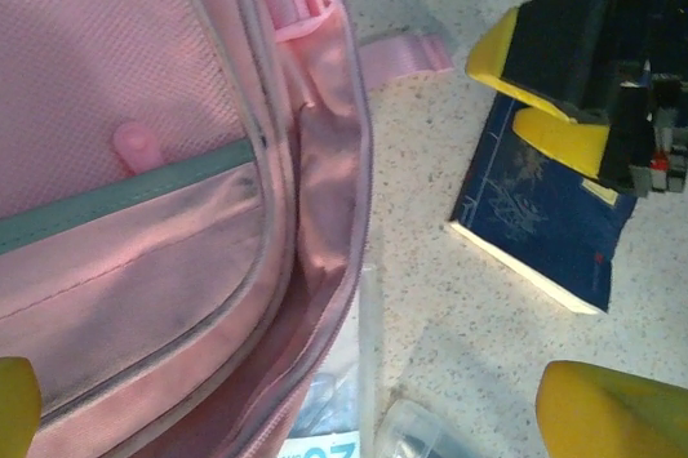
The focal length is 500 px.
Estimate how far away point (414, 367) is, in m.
0.30
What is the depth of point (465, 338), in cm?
31.4
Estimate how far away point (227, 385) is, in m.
0.19
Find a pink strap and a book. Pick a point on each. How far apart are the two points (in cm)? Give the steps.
Pink strap: pixel (400, 56), depth ≈ 30.4 cm
Book: pixel (541, 217), depth ≈ 33.5 cm
Difference in the image plane ≈ 14.2 cm
Depth difference = 33.5 − 30.4 = 3.1 cm
Straight-line distance = √(difference in the image plane² + depth difference²) = √(14.2² + 3.1²) = 14.5 cm
